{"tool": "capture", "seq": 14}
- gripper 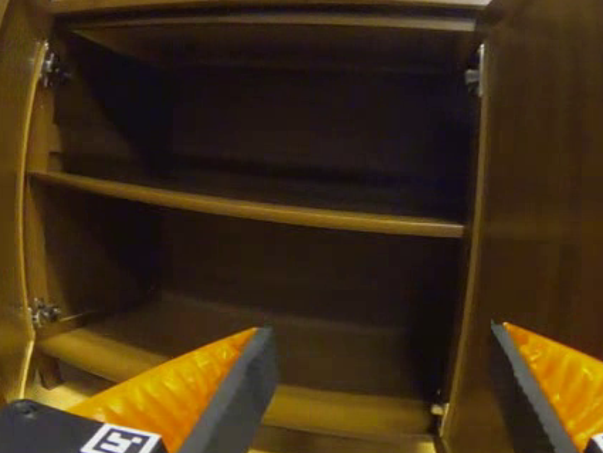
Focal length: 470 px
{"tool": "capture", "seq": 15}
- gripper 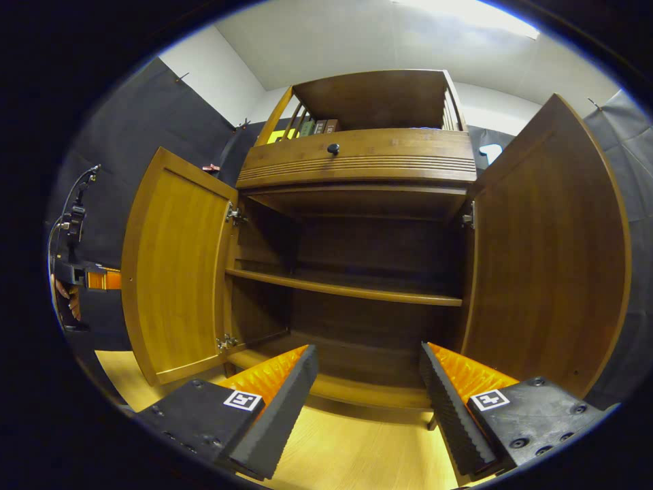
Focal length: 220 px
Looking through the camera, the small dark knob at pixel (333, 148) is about 0.424 m away.
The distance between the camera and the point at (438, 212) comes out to 0.526 m.
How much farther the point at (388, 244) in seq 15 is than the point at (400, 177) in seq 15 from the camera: 0.333 m.
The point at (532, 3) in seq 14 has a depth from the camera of 0.230 m.
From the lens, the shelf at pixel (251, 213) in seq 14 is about 0.458 m away.
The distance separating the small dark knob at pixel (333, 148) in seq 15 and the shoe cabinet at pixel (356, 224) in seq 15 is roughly 0.387 m.
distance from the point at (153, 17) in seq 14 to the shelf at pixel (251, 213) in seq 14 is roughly 0.292 m
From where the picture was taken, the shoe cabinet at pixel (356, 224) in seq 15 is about 0.765 m away.
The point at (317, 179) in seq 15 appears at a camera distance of 0.446 m.
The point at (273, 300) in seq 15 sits 0.715 m from the camera.
